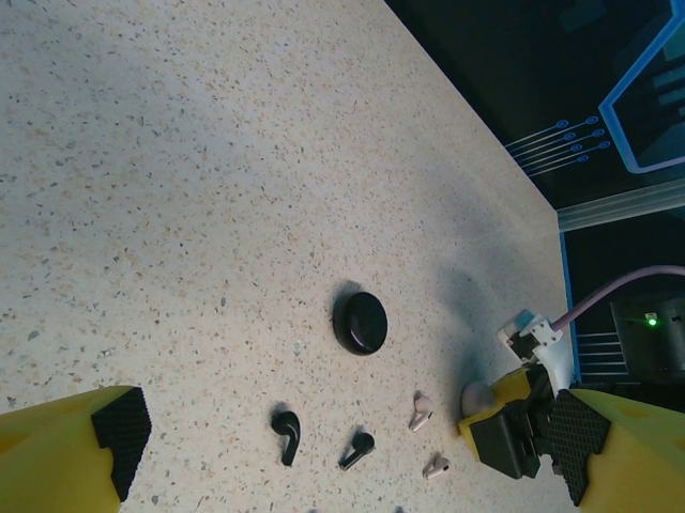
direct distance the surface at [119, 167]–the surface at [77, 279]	64 millimeters
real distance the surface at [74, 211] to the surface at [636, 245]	924 millimeters
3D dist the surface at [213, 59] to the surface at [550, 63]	495 millimeters
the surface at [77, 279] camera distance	196 millimeters
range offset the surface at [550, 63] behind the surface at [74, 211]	373 millimeters
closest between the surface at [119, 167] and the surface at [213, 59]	the surface at [119, 167]
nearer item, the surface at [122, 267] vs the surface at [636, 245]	the surface at [122, 267]
